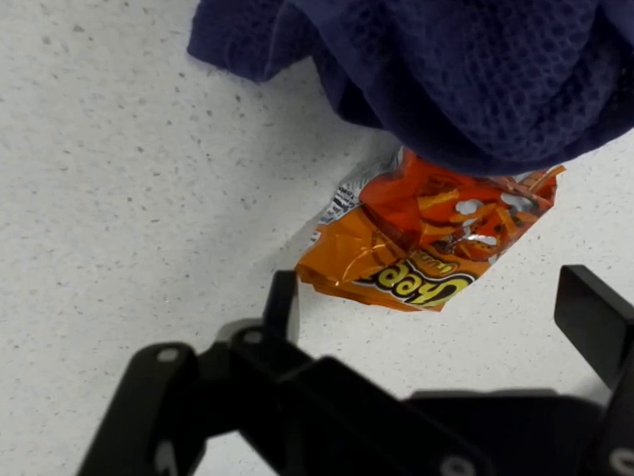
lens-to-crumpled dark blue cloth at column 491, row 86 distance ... 14.0 centimeters
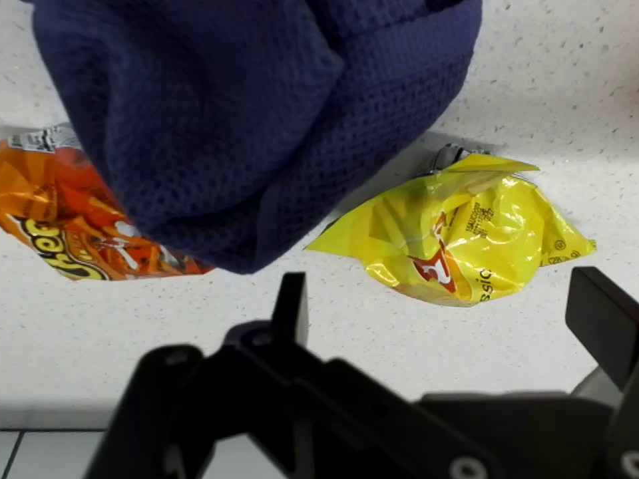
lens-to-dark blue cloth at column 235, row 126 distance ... 16.1 centimeters
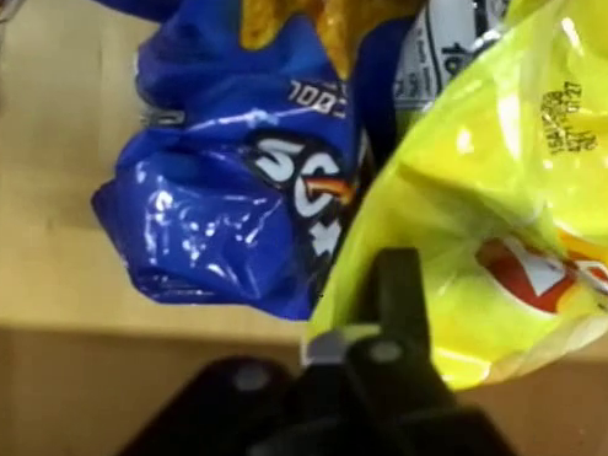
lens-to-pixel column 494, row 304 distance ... 17.9 centimeters
